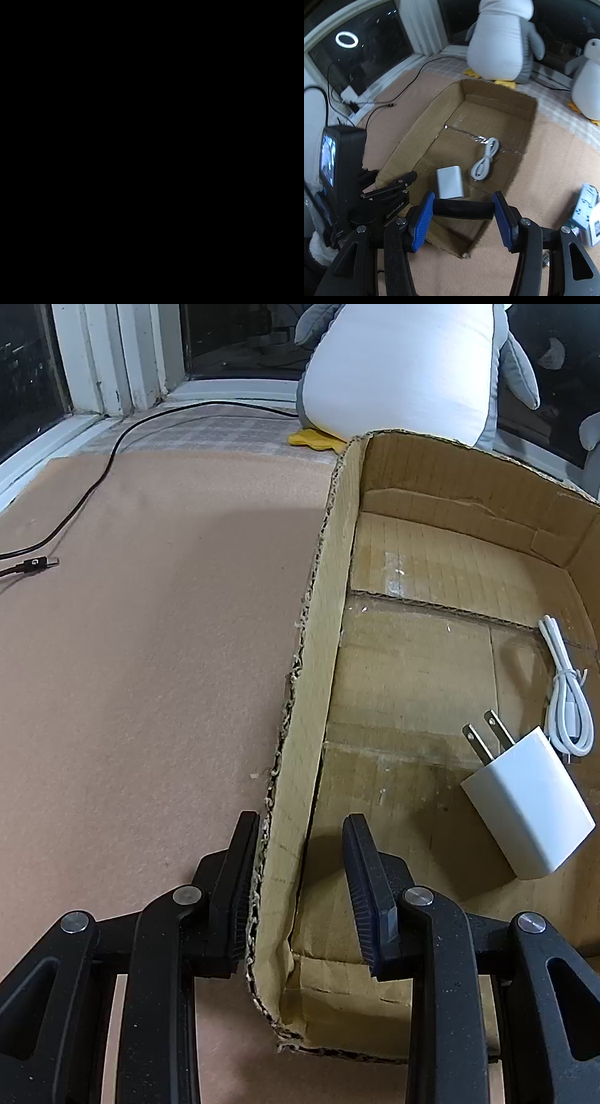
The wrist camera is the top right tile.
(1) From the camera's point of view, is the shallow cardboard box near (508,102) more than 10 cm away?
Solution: yes
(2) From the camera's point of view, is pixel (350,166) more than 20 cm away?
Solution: no
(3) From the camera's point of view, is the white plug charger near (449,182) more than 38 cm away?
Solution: no
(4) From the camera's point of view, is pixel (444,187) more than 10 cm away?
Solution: yes
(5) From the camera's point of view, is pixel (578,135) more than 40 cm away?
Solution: no
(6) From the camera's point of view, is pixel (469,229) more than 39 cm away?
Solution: no
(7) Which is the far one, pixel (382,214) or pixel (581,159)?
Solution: pixel (581,159)
